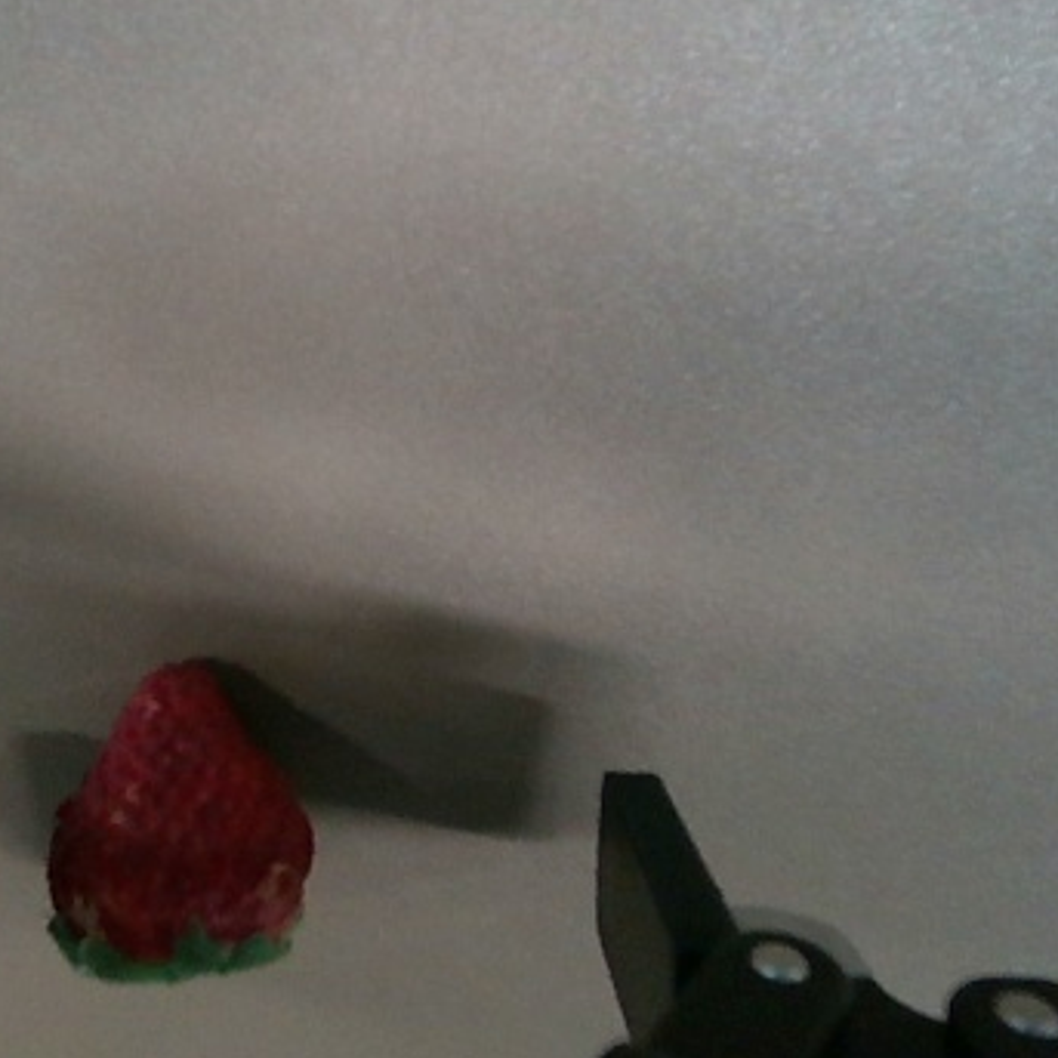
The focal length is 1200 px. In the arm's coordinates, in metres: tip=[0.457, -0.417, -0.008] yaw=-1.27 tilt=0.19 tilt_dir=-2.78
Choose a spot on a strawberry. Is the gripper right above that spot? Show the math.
Strawberry: at (180, 862)
Going straight down, the gripper lands at: (289, 850)
Offset right in the image ~ -0.010 m
Offset up in the image ~ 0.017 m
Image right, in the arm's axes = (cos(yaw), sin(yaw)) = (cos(-1.27), sin(-1.27)) = (0.296, -0.955)
Image up, in the arm's axes = (-sin(yaw), cos(yaw)) = (0.955, 0.296)
Move = offset right * image right + offset up * image up = -0.010 * (0.296, -0.955) + 0.017 * (0.955, 0.296) = (0.013, 0.015) m
New position = tip + move = (0.457, -0.417) + (0.013, 0.015) = (0.470, -0.402) m
Length of the move = sqrt(0.013**2 + 0.015**2) = 0.01985 m
Lined up (within 0.02 m)? 0.01985 < 0.02, so yes
